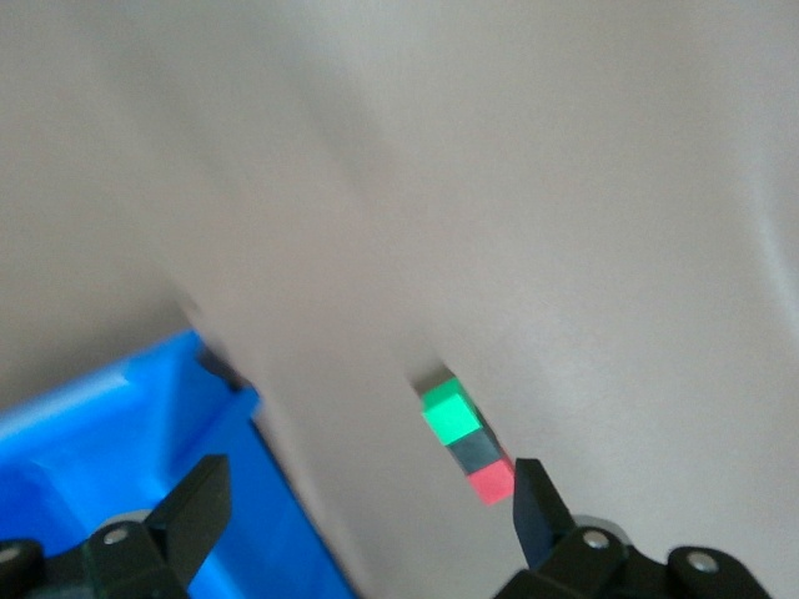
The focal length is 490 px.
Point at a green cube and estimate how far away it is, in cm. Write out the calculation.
Position in the image: (447, 408)
Edge pixels: (435, 387), (463, 436)
Apparent size = √((463 - 435)² + (436 - 387)²) = 56 px
Actual size ≈ 4.5 cm
Distance from the camera = focal length · actual size / apparent size = 490 · 4.5 / 56 = 39.4 cm
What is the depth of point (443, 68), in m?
0.34
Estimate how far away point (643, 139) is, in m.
0.35
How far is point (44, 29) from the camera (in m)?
0.35
